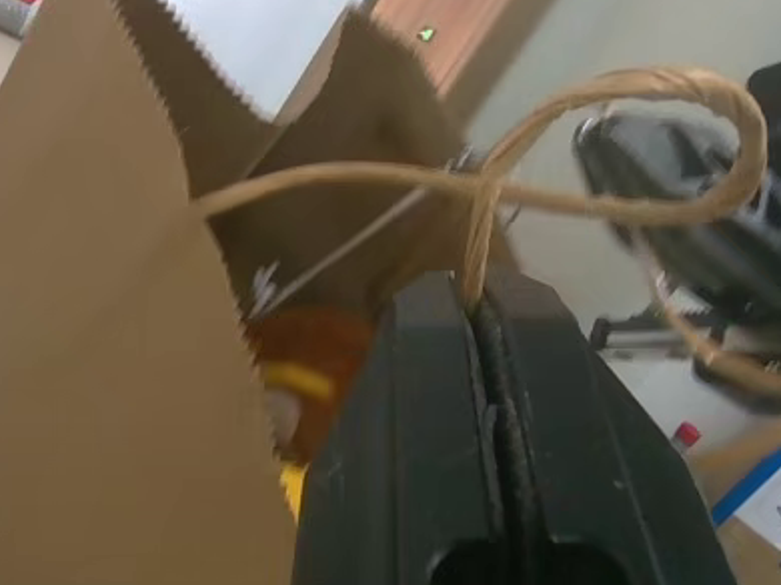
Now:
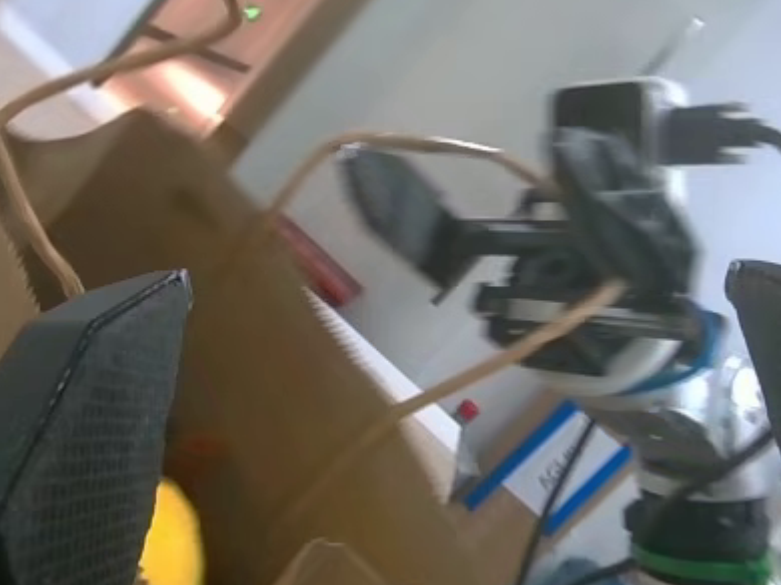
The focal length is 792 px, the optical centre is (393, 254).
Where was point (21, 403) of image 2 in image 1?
on the gripper
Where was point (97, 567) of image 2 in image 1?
on the gripper
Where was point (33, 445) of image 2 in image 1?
on the gripper
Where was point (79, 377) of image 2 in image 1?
on the gripper
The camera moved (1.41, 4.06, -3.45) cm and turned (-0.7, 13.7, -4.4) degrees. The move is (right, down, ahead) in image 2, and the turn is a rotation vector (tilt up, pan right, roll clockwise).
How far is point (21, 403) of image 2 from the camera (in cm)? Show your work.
In image 1: it moves with the camera, so can't triangulate
Depth by eye ~ 6.5 cm
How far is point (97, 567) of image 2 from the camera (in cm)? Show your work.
In image 1: it moves with the camera, so can't triangulate
Depth by eye ~ 7.1 cm
